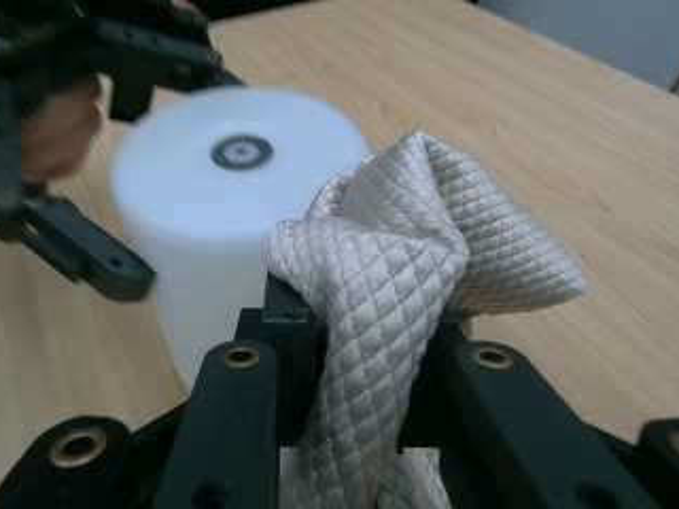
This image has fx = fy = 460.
Operator: I need to know which of the cylinder @ (215, 213) and the spot at (446, 325) is farther from the camera.
Robot: The cylinder @ (215, 213).
Operator: Is the cloth @ (404, 264) further away from the camera than the spot at (482, 88)?
Robot: No.
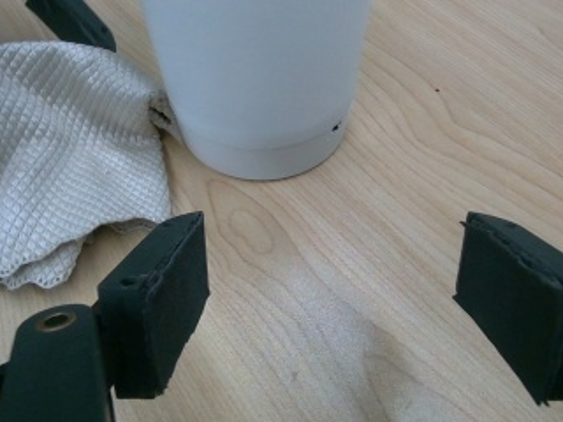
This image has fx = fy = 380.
Operator: I need to know which of the container @ (257, 80) and the cloth @ (41, 148) is farther from the camera.
Robot: The cloth.
Operator: Is the spot at (153, 254) further away from the camera than the spot at (409, 39)?
Robot: No.
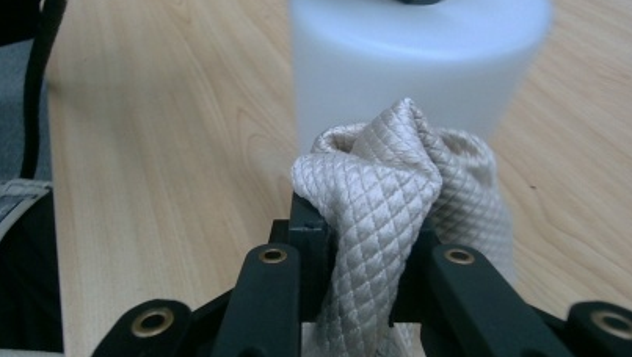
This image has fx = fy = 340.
Operator: I need to know which of the white plastic cup @ (417, 63) and the wooden bench @ (159, 149) is farther from the camera.
Robot: The wooden bench.
Operator: Is the spot at (279, 55) further away from the camera than the spot at (281, 281)?
Robot: Yes.
